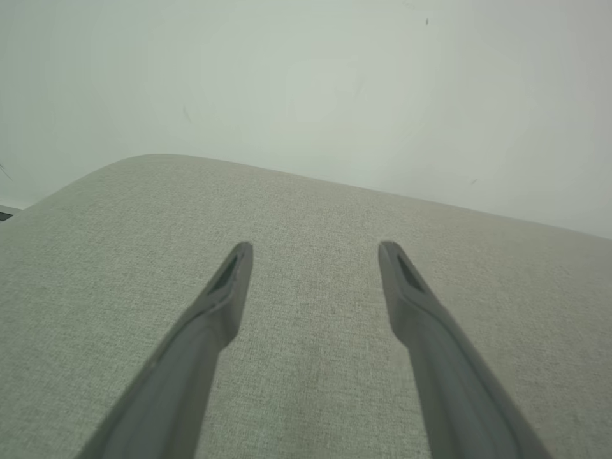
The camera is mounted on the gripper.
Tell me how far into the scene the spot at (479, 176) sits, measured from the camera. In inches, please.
24 inches
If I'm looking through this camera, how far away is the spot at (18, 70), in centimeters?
60 centimeters
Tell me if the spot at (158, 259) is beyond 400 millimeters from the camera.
No
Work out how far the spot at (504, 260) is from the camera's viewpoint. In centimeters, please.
34 centimeters
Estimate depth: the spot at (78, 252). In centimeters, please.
27 centimeters
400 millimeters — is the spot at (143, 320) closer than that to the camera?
Yes
